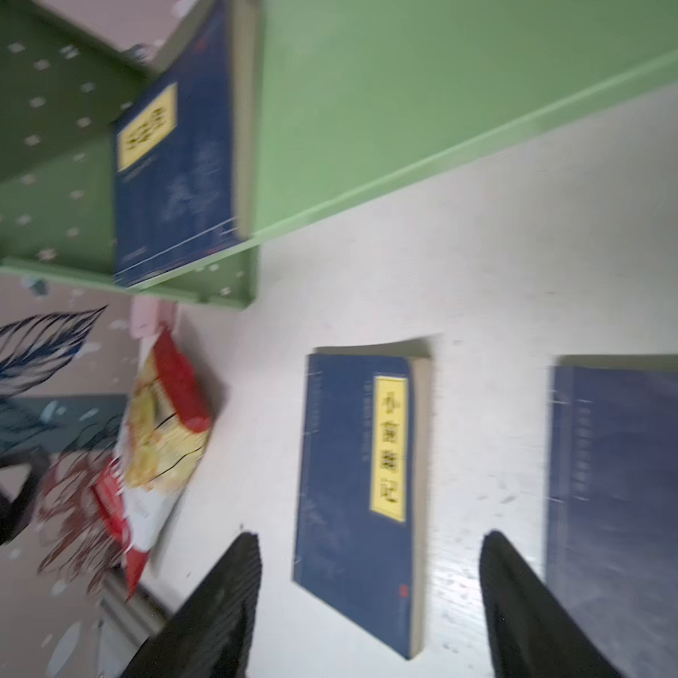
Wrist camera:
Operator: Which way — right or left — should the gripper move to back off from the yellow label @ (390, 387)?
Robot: Left
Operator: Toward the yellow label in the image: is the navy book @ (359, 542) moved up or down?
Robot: Up
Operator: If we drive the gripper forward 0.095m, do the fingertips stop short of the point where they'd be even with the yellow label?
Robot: Yep
